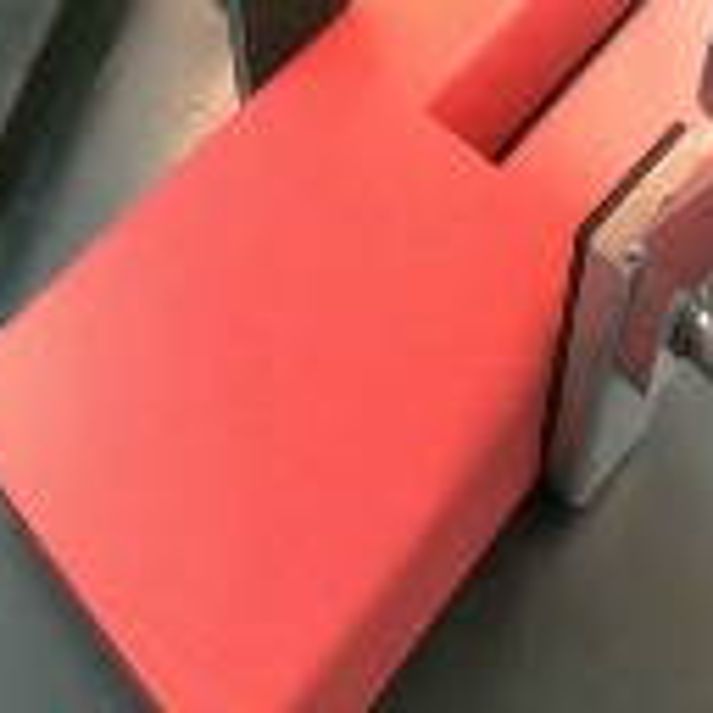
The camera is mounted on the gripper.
When you look at this picture and think about how far things are from the camera, which would you say is nearer, the spot at column 86, row 36 or the spot at column 197, row 492?
A. the spot at column 197, row 492
B. the spot at column 86, row 36
A
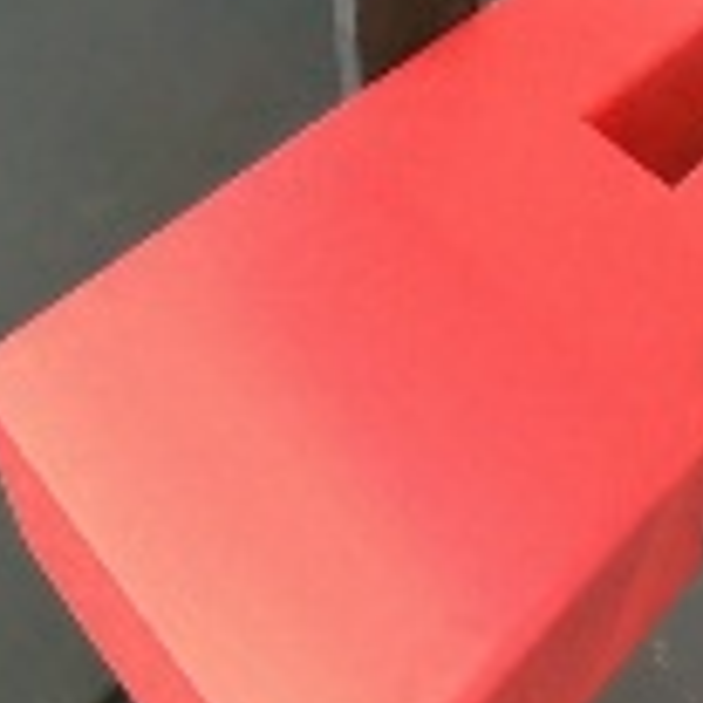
When you look at this picture and think about how far things are from the camera, which would you say is nearer, the spot at column 658, row 194 or the spot at column 685, row 23?
A. the spot at column 685, row 23
B. the spot at column 658, row 194
B
